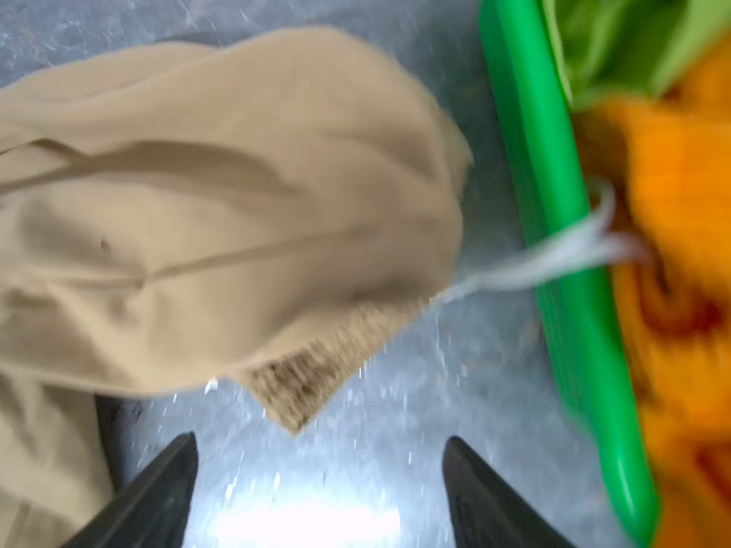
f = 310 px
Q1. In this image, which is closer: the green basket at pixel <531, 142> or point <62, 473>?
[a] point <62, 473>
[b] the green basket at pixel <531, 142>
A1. [b] the green basket at pixel <531, 142>

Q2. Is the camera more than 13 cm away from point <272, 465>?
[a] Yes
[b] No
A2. [a] Yes

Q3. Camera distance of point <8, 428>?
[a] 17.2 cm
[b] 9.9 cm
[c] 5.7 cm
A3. [a] 17.2 cm

